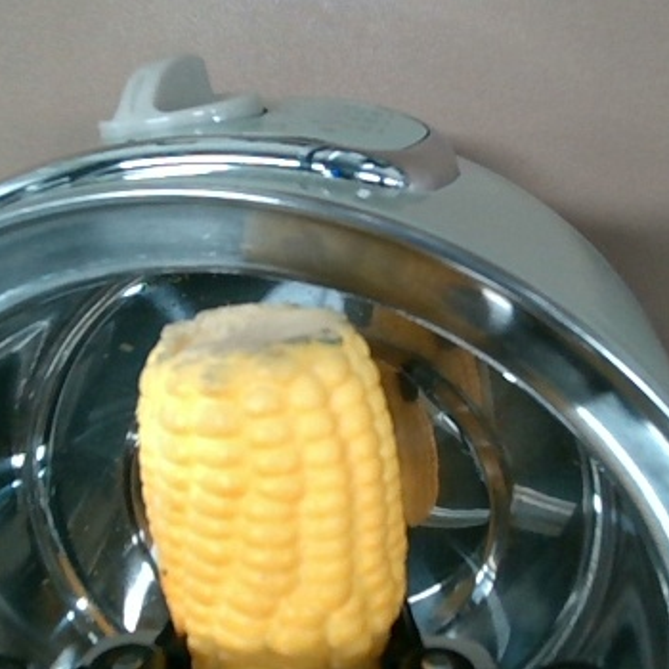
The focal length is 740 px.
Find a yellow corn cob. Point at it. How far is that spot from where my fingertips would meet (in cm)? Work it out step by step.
Where the fingertips would meet: at (305, 606), depth ≈ 16.4 cm
Yellow corn cob: at (274, 509), depth ≈ 11.9 cm
Ahead = object depth - fingertip depth = 11.9 - 16.4 = -4.5 cm
Right of the fingertips ≈ -0.2 cm
Down from the fingertips ≈ -3.2 cm
Total distance = √(ahead² + right² + down²) = √((-4.5)² + (-0.2)² + (-3.2)²) = 5.5 cm
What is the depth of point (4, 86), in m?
0.27
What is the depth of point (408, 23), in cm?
24.0
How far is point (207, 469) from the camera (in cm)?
11.7
